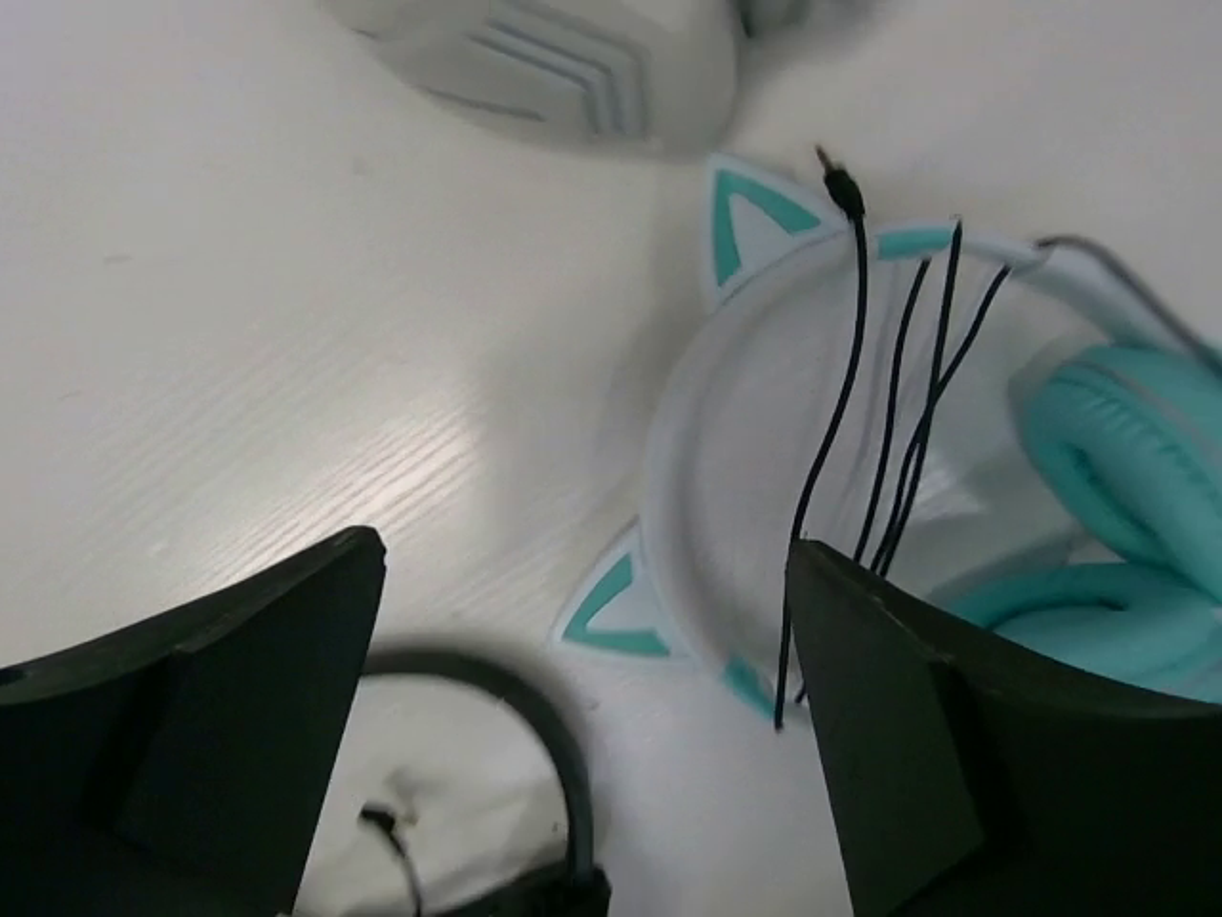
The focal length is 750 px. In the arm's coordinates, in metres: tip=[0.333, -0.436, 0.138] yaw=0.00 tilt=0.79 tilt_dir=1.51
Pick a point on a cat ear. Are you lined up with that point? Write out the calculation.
Cat ear: pixel (760, 214)
Spot straight below the gripper: (574, 481)
Offset right in the picture ≈ 0.060 m
Offset up in the picture ≈ 0.089 m
Picture right, in the arm's axes = (cos(yaw), sin(yaw)) = (cos(0.00), sin(0.00)) = (1.000, 0.000)
Picture up, in the arm's axes = (-sin(yaw), cos(yaw)) = (0.000, 1.000)
Move = offset right * picture right + offset up * picture up = 0.060 * (1.000, 0.000) + 0.089 * (0.000, 1.000) = (0.060, 0.089) m
New position = tip + move = (0.333, -0.436) + (0.060, 0.089) = (0.393, -0.347) m
Distance to move = sqrt(0.060^2 + 0.089^2) = 0.107 m
Lined up (within 0.02 m)? 0.107 >= 0.02, so no
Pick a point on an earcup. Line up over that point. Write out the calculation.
Earcup: pixel (1121, 430)
Spot straight below the gripper: (574, 481)
Offset right in the picture ≈ 0.159 m
Offset up in the picture ≈ 0.021 m
Picture right, in the arm's axes = (cos(yaw), sin(yaw)) = (cos(0.00), sin(0.00)) = (1.000, 0.000)
Picture up, in the arm's axes = (-sin(yaw), cos(yaw)) = (0.000, 1.000)
Move = offset right * picture right + offset up * picture up = 0.159 * (1.000, 0.000) + 0.021 * (0.000, 1.000) = (0.159, 0.021) m
New position = tip + move = (0.333, -0.436) + (0.159, 0.021) = (0.492, -0.415) m
Distance to move = sqrt(0.159^2 + 0.021^2) = 0.160 m
Lined up already (within 0.02 m)? 0.160 >= 0.02, so no
